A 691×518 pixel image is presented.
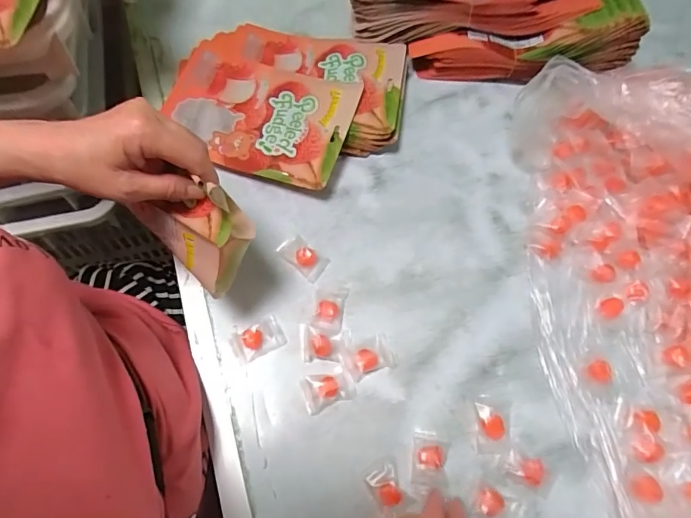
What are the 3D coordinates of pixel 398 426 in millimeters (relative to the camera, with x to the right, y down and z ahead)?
(49, 158, 430)

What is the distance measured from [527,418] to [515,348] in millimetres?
66

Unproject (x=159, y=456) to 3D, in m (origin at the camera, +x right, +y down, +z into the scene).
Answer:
(-0.139, 0.147, 0.324)

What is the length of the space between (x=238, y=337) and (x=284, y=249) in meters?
0.108

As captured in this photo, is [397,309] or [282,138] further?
[282,138]

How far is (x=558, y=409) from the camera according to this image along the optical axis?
45.2 centimetres

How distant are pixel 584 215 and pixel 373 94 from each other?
280 millimetres

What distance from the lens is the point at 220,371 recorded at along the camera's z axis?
43.9cm

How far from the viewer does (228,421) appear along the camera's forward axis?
1.379 ft

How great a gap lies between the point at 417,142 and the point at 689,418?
1.272 ft

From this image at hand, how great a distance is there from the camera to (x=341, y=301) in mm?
473

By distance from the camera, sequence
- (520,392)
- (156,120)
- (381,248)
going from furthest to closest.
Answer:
(381,248)
(520,392)
(156,120)

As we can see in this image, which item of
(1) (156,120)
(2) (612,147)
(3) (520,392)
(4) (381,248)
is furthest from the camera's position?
(2) (612,147)

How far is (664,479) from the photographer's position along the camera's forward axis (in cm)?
42.8

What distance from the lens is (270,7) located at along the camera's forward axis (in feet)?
2.318

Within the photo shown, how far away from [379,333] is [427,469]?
0.428 ft

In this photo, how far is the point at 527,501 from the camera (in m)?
0.416

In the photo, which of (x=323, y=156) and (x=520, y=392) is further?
(x=323, y=156)

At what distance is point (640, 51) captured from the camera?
60.4 centimetres

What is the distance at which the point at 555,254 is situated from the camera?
511 mm

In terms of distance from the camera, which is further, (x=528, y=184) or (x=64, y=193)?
(x=64, y=193)

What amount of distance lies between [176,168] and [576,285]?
420mm

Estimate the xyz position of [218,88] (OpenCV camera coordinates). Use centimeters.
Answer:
(-16.1, -21.7, 55.9)
